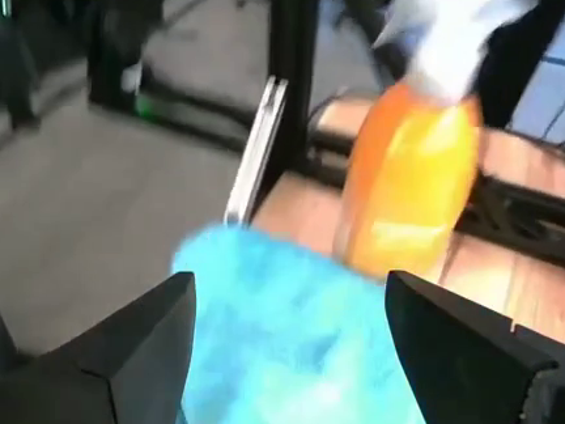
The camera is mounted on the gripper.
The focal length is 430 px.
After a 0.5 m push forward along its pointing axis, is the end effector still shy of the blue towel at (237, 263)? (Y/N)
N.
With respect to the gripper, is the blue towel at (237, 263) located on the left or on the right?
Left.
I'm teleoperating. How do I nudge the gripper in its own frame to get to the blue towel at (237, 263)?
0.027 m left, 0.103 m down and 0.216 m forward.
